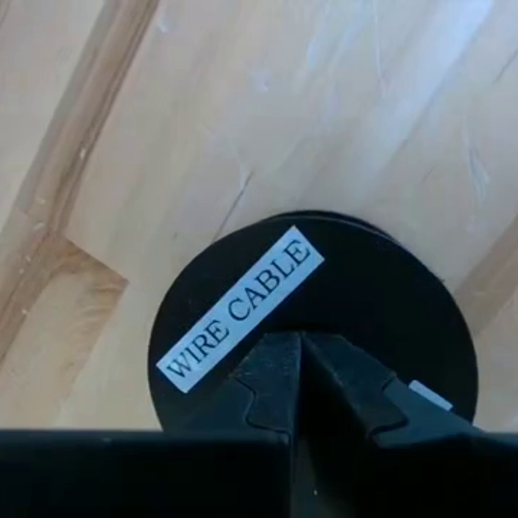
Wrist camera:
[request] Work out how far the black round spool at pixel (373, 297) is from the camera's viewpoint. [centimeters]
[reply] Around 10.1 cm.
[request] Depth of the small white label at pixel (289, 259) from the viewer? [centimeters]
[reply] Approximately 10.2 cm.
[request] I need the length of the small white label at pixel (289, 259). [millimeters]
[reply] I make the small white label at pixel (289, 259) about 46 mm.
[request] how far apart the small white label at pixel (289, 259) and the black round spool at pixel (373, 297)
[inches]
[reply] Around 0.8 in, point to point.
